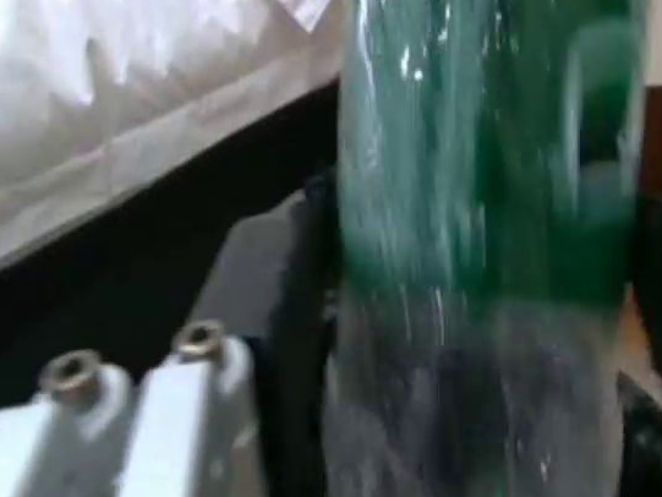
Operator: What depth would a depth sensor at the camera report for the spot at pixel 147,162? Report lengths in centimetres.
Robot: around 59.2 cm
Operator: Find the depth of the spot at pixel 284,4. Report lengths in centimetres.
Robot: around 65.1 cm
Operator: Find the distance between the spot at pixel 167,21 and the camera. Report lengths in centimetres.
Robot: around 58.5 cm
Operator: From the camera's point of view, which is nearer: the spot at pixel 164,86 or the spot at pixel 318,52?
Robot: the spot at pixel 164,86
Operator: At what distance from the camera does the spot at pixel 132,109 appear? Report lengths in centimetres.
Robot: around 56.6 cm
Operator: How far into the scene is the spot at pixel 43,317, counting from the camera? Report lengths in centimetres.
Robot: around 56.6 cm
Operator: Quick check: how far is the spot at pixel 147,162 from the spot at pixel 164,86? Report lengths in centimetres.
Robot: around 5.6 cm
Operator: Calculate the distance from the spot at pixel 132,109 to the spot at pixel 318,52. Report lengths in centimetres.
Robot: around 22.7 cm
